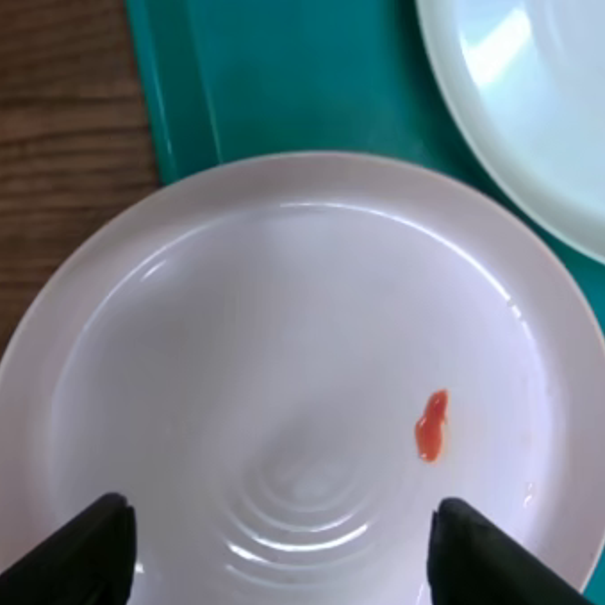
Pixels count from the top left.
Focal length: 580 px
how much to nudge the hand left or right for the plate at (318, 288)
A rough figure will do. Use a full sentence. Compared with the fingertips, the plate at (318, 288) sits off to the side by 1 centimeter to the right.
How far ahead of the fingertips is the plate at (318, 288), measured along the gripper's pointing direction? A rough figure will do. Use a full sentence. The axial distance from the jaws to the plate at (318, 288) is 9 centimeters.
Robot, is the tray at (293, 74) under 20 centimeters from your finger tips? yes
